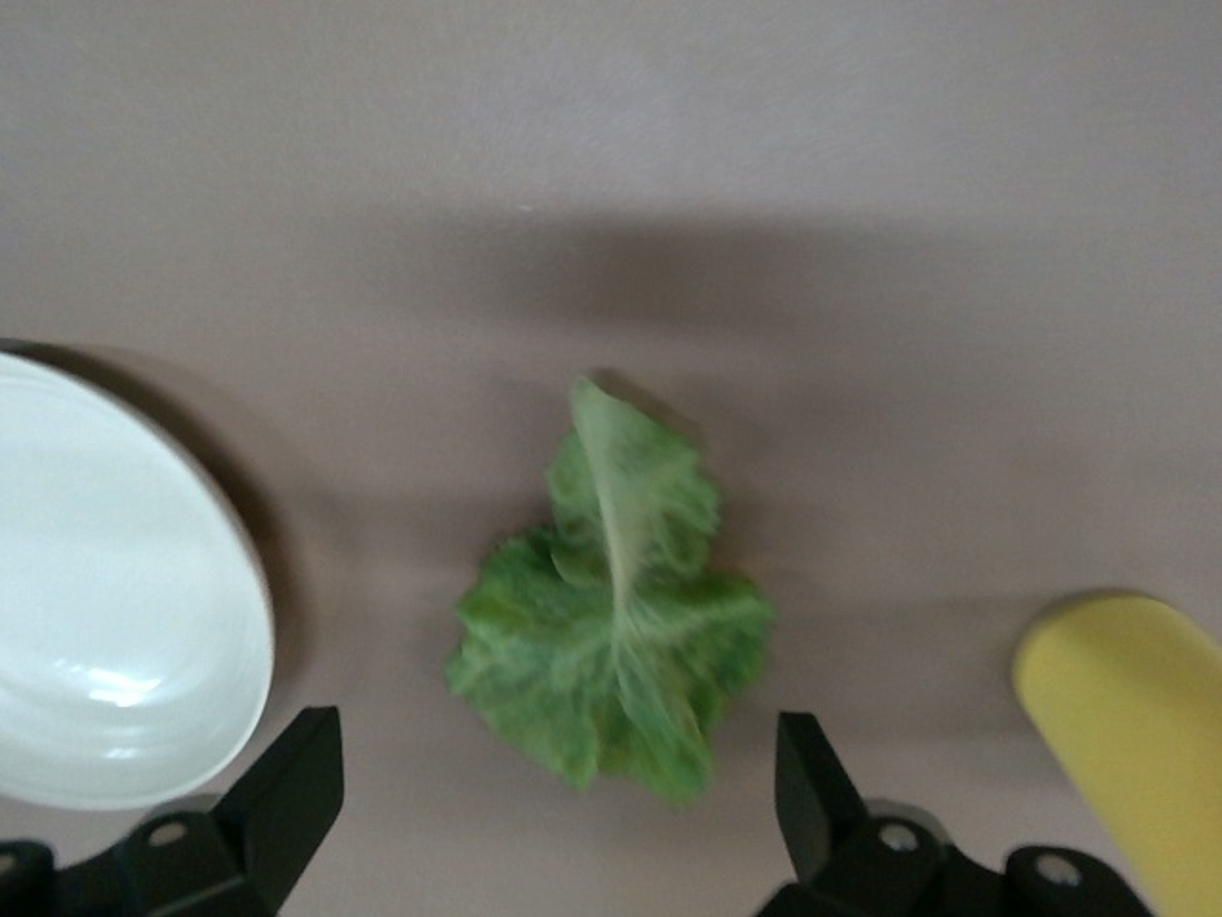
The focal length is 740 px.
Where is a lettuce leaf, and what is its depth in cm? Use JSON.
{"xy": [604, 654], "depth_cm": 26.9}
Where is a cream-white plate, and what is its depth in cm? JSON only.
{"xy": [138, 644], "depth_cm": 30.2}
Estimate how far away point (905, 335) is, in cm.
23.6
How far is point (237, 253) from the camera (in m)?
0.24
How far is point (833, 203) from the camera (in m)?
0.22
